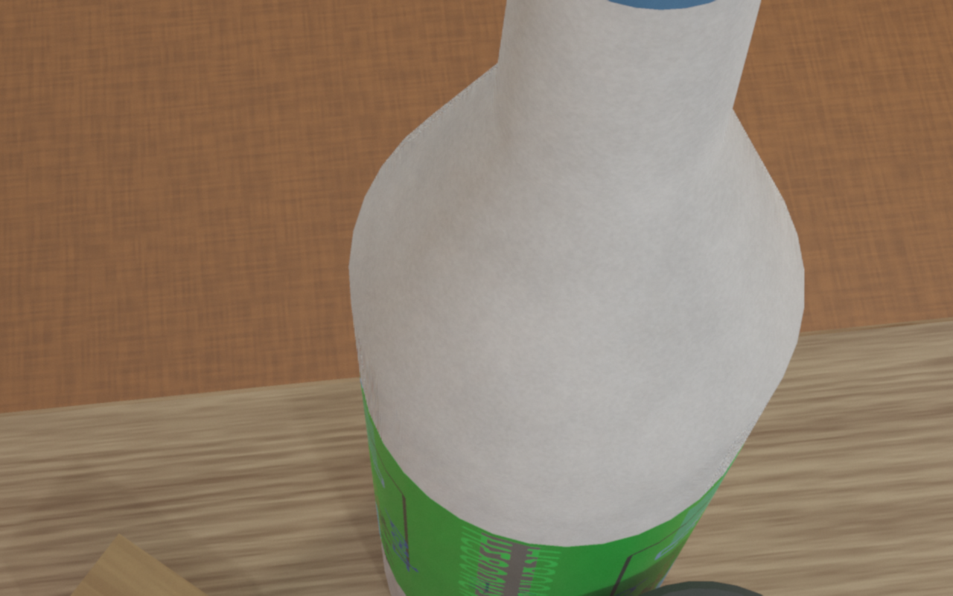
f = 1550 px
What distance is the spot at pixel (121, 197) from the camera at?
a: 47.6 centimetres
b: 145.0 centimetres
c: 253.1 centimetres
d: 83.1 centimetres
b
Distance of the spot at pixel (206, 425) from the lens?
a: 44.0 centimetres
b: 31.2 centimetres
a
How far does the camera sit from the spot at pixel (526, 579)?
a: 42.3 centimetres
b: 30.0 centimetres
b
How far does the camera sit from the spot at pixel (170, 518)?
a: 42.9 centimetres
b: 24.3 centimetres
a
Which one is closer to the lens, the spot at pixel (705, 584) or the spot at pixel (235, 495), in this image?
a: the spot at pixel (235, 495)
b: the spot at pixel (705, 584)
b
